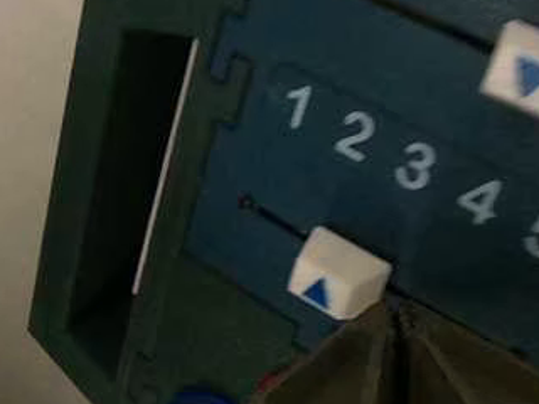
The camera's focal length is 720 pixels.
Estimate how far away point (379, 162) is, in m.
0.151
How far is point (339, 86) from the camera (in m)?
0.151
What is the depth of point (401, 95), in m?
0.145
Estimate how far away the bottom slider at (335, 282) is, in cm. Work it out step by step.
Real size ≈ 1.6 cm
Endpoints: (320, 310), (356, 245)
Size in the image = √((356 - 320)² + (310 - 245)²) = 74 px
Depth = focal length · real size / size in the image = 720 · 1.6 / 74 = 15.6 cm
